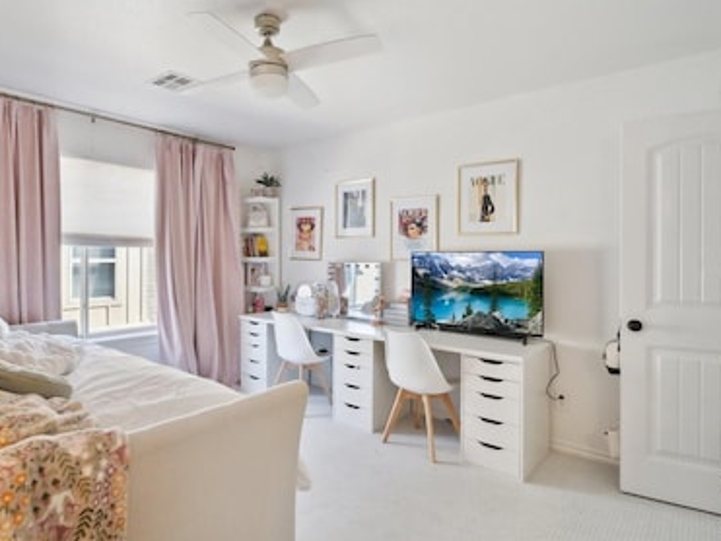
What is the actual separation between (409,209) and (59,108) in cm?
277

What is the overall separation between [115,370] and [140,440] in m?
1.14

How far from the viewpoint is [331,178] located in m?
4.33

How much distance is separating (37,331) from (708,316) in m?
3.76

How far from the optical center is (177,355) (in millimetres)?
3767

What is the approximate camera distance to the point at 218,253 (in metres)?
4.18

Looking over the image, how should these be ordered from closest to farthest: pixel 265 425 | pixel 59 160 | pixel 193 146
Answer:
1. pixel 265 425
2. pixel 59 160
3. pixel 193 146

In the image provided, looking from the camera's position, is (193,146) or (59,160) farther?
(193,146)

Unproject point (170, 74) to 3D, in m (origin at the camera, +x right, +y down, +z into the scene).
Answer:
(-1.16, -1.18, 2.63)

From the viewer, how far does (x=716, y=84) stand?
2.79 metres

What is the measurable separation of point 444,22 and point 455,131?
4.66 ft

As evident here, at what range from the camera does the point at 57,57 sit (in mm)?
2346

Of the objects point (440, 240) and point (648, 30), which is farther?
point (440, 240)

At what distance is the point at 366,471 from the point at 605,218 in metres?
2.12

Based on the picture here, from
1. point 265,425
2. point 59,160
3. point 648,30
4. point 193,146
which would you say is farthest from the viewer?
point 193,146

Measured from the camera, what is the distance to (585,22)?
2348 millimetres

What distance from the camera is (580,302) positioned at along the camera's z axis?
320 cm

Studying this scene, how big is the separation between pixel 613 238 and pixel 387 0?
2.01 m

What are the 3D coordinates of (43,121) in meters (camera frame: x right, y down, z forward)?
(-2.23, -1.04, 2.94)

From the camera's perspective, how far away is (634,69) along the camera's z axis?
2.96 meters

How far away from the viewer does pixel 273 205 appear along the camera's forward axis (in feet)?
15.0

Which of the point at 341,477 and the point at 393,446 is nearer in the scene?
the point at 341,477

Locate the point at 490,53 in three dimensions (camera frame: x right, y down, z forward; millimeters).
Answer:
(684, -1192, 2636)
